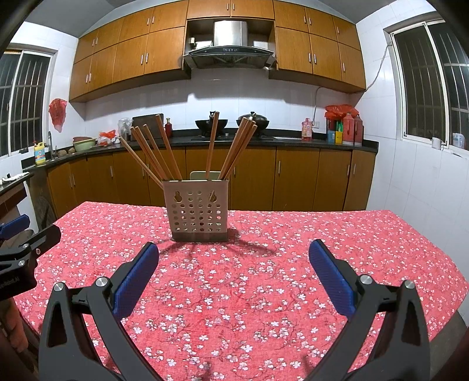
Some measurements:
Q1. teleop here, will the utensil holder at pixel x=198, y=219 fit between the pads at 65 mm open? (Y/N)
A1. N

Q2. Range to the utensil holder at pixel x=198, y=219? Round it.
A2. About 37 cm

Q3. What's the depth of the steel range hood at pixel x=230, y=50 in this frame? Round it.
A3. About 129 cm

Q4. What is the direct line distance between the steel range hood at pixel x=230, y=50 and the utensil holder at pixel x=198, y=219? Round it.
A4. About 162 cm

